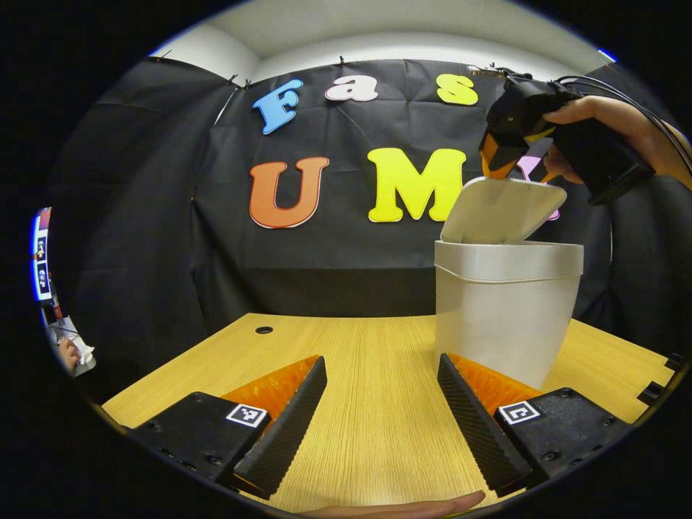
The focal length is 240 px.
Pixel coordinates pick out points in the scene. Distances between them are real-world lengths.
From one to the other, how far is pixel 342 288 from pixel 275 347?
0.957 feet

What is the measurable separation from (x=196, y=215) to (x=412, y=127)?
0.878 meters

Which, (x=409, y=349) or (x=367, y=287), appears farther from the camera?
(x=367, y=287)

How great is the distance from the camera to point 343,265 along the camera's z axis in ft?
2.273

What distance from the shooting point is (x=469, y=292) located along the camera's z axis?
0.705 ft

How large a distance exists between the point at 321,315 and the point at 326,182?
489 millimetres

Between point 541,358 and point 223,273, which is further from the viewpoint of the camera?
point 223,273

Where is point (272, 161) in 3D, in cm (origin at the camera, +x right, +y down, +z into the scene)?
(-28.0, -39.7, 73.9)

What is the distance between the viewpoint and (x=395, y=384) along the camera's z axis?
1.101ft

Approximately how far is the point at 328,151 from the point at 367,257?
445mm

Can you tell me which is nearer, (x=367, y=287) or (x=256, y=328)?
(x=256, y=328)

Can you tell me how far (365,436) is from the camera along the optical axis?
0.217 metres

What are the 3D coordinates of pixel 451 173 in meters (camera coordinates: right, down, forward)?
(0.347, -0.340, 0.674)

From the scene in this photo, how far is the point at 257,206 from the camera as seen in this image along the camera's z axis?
0.742 meters

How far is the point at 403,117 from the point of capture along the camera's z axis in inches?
27.00

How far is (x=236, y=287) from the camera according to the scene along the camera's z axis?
29.96 inches

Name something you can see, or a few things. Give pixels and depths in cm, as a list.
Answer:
- desk (373, 346): 48.6 cm
- bin (502, 317): 20.3 cm

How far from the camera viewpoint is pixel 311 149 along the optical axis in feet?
2.387
